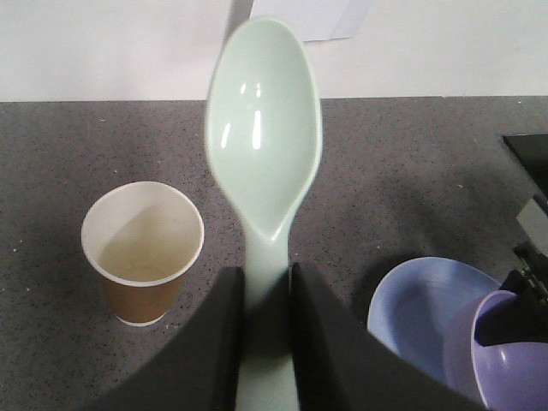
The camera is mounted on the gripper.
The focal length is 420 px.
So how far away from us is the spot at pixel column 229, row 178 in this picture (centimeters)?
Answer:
The depth is 12.7 cm.
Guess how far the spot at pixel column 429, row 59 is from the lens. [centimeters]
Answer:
It's 66.7 cm away.
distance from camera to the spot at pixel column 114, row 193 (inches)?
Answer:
Around 13.1 in.
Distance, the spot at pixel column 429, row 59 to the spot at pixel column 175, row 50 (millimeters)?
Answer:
392 mm
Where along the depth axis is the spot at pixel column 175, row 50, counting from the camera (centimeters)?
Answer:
About 52.4 cm.
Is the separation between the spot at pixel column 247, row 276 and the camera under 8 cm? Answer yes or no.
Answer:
no
